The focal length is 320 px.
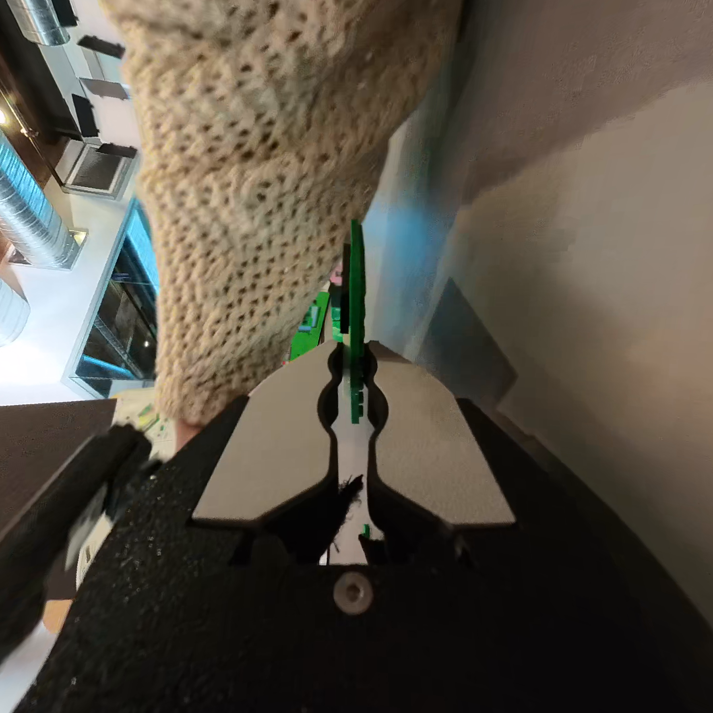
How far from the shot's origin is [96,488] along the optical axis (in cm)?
17.2

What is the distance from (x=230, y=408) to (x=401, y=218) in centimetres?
19.4

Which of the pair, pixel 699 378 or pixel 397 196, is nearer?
pixel 699 378

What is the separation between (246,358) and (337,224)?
9.1 cm

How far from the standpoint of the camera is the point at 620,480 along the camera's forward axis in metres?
0.075

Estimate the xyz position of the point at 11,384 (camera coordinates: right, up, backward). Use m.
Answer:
(-2.604, -0.213, -2.382)

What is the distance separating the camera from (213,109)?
0.124 metres

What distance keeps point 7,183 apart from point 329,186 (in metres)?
3.420

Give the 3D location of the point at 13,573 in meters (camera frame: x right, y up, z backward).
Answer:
(-0.145, -0.092, -0.131)

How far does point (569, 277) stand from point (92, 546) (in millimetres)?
609

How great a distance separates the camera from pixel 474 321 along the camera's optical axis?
136 millimetres

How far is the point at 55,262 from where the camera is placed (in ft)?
9.191

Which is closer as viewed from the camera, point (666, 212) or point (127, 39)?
point (666, 212)

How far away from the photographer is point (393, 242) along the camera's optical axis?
0.247m

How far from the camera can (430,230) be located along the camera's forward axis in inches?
7.27

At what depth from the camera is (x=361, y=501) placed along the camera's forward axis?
11.04 inches

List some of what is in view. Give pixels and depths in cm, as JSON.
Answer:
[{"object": "cream knitted sleeve", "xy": [256, 148], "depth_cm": 13.4}, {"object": "thin green lego plate", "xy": [356, 286], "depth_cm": 10.8}]

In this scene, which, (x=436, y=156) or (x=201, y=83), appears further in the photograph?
(x=436, y=156)
